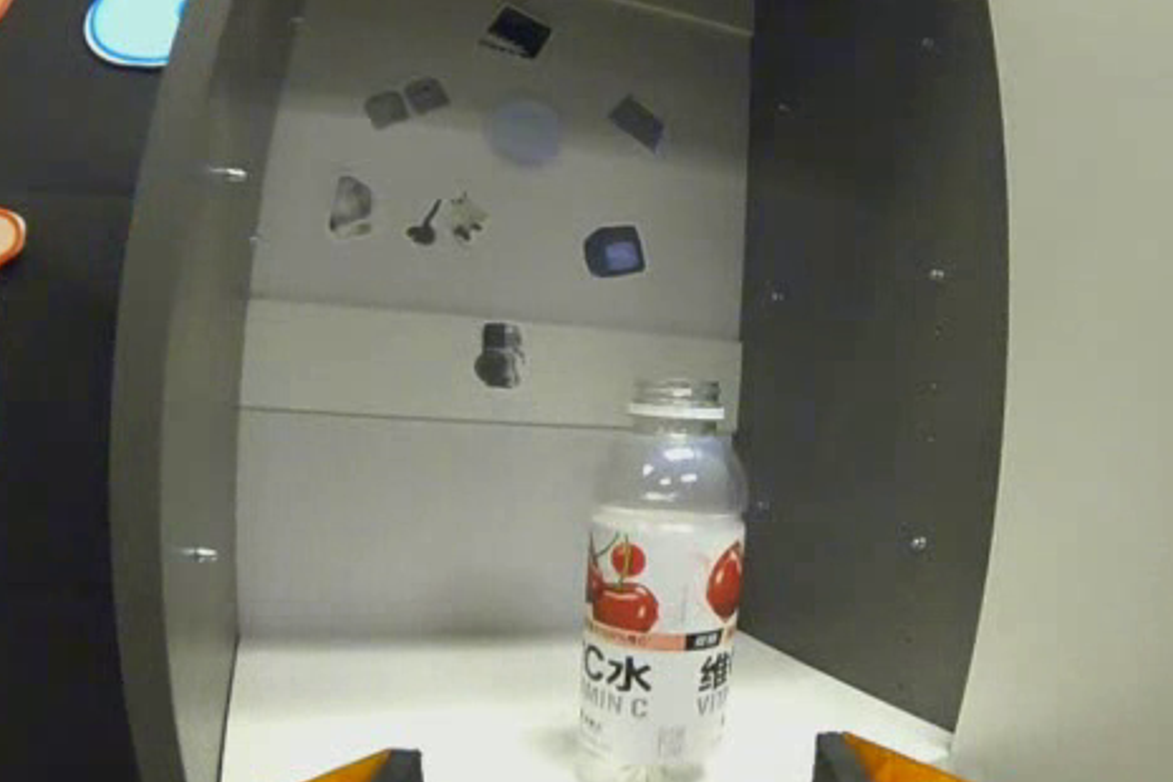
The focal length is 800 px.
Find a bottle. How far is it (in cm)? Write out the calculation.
Pixel: (664, 573)
Opposite edges: (585, 585), (741, 594)
Size in pixels = √((741 − 585)² + (594 − 585)²) = 156 px
True size ≈ 6.3 cm
Depth = focal length × true size ÷ size in pixels = 800 × 6.3 ÷ 156 = 32.3 cm
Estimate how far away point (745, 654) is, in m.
0.509
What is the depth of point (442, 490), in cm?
52.4
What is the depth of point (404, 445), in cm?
51.3
